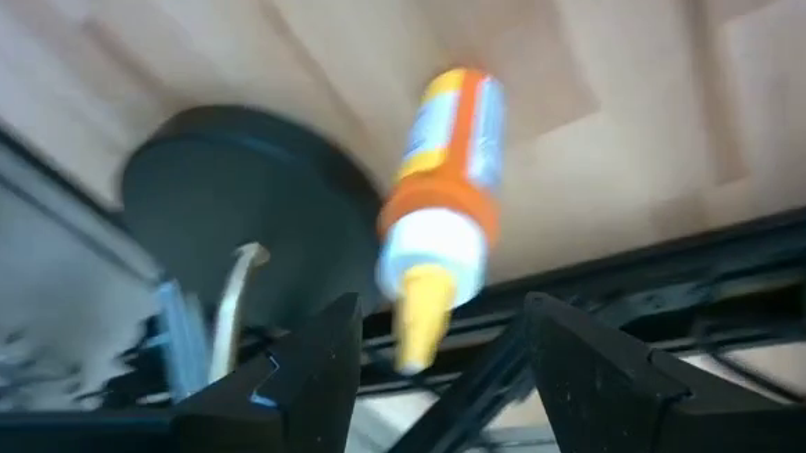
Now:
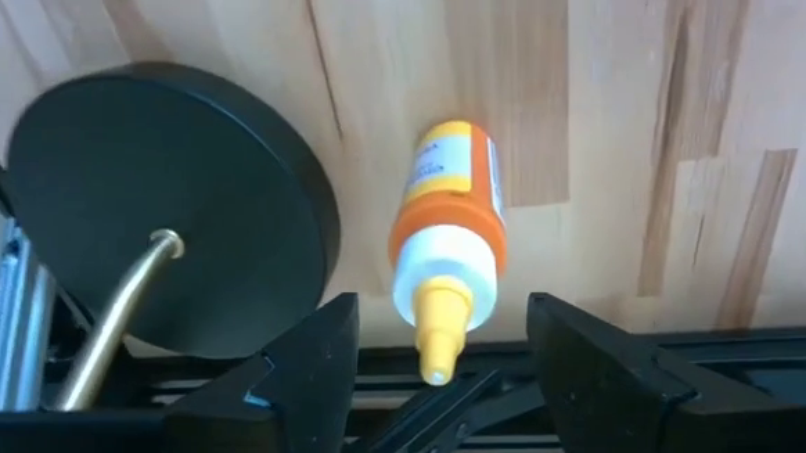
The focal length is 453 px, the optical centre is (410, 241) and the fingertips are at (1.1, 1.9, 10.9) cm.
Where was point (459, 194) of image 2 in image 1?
[428, 174]
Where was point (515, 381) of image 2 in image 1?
[604, 299]
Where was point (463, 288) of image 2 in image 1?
[442, 271]
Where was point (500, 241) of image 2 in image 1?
[480, 211]
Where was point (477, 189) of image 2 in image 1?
[451, 159]
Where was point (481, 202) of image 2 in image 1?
[452, 175]
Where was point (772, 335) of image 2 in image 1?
out of view
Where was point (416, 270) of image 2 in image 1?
[395, 263]
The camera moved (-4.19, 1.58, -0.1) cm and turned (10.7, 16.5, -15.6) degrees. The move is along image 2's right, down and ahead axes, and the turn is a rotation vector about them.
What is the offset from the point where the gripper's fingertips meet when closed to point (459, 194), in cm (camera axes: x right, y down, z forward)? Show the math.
Match in image 1: (428, 174)
Lens distortion: small
With the camera's turn undone = (428, 174) rotated by (-10.7, -16.5, 15.6) degrees = (303, 247)
Disparity in x = 303 - 459 = -156 px
Pixels from centre = 303 - 410 = -107 px
Depth = (focal length * move right - pixels from centre * move ahead) / disparity = (453 * (-4.19) - (-107) * (-0.1)) / (-156) = (-1898.07 - 10.7) / (-156) = -1908.77 / (-156) = 12.2 cm
Right of the camera = (x - centre x) * depth / focal length = (459 - 410) * 12.2 / 453 = 1.3 cm
Down from the camera = (y - centre y) * depth / focal length = (194 - 241) * 12.2 / 453 = -1.3 cm
Offset = (right, down, depth) - fingertips = (1.3, -1.3, 12.2) - (1.1, 1.9, 10.9) = (0.2, -3.2, 1.3) cm
Between the fingers? no
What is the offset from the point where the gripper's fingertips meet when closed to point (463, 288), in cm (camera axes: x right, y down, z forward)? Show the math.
Match in image 1: (442, 271)
Lens distortion: small
With the camera's turn undone = (442, 271) rotated by (-10.7, -16.5, 15.6) degrees = (288, 349)
Disparity in x = 288 - 463 = -175 px
Pixels from centre = 288 - 410 = -122 px
Depth = (focal length * move right - pixels from centre * move ahead) / disparity = (453 * (-4.19) - (-122) * (-0.1)) / (-175) = (-1898.07 - 12.2) / (-175) = -1910.27 / (-175) = 10.9 cm
Right of the camera = (x - centre x) * depth / focal length = (463 - 410) * 10.9 / 453 = 1.3 cm
Down from the camera = (y - centre y) * depth / focal length = (288 - 241) * 10.9 / 453 = 1.1 cm
Offset = (right, down, depth) - fingertips = (1.3, 1.1, 10.9) - (1.1, 1.9, 10.9) = (0.2, -0.8, 0.0) cm
Between the fingers? yes
